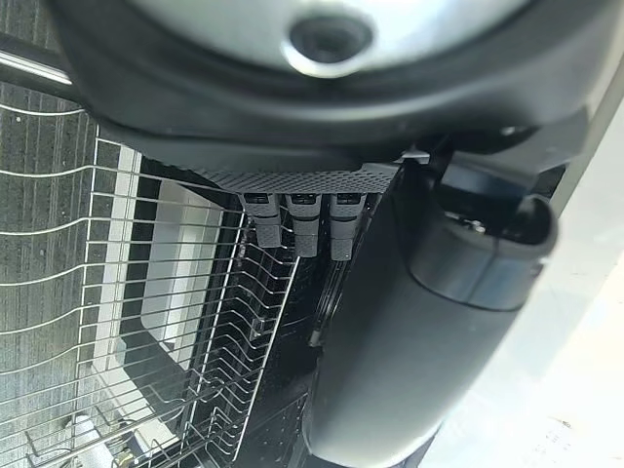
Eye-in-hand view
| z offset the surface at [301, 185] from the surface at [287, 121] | 5.9 cm |
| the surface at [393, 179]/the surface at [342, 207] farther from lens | The surface at [342, 207] |
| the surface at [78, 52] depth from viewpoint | 4.6 cm |
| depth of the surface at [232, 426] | 43.5 cm |
